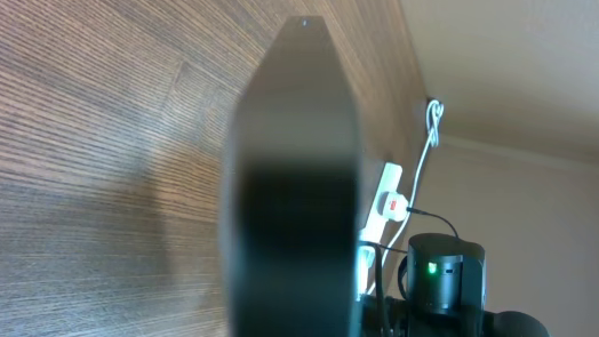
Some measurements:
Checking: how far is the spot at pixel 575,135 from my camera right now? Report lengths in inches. roughly 31.4 in
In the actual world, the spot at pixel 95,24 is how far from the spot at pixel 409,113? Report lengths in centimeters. roughly 67.9 cm
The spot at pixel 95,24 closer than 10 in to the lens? yes
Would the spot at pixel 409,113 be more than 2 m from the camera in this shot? no
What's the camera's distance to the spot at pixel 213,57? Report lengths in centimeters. roughly 26.9 cm
